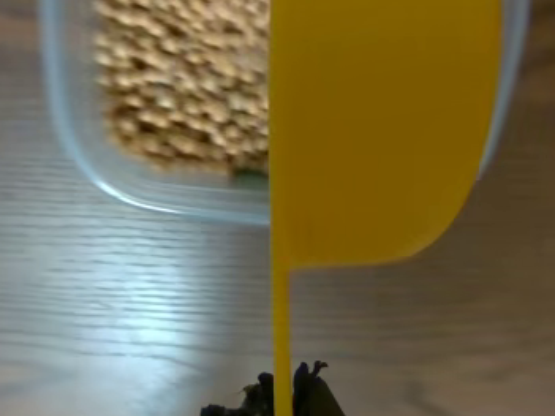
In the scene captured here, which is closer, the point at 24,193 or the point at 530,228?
the point at 24,193

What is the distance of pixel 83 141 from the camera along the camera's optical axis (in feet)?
0.60

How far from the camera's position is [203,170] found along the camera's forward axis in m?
0.21

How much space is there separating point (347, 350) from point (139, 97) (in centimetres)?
19.8

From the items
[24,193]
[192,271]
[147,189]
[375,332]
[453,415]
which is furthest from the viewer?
[453,415]

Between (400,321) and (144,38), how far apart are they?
0.21m

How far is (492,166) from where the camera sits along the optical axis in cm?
27.4

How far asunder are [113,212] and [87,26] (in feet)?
0.36

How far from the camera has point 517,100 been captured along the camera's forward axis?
261mm

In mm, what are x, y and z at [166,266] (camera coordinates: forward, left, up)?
(283, 61, -33)

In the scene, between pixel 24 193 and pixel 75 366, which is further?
pixel 75 366

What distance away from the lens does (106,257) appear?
27.8 cm

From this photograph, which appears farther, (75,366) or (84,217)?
(75,366)

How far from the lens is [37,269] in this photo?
278 mm

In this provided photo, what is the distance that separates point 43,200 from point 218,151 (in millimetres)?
114

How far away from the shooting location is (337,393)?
325 mm

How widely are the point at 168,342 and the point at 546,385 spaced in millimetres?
248

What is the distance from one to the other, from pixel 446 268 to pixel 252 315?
0.12 metres

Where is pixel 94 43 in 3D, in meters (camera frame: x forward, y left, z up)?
(0.185, 0.066, 0.059)

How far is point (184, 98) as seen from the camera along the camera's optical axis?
202mm

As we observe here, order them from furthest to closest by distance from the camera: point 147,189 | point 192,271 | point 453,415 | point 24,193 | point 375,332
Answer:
point 453,415
point 375,332
point 192,271
point 24,193
point 147,189

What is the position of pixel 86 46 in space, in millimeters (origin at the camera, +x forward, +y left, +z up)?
(182, 67, 57)

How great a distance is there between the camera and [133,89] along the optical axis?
0.20 m
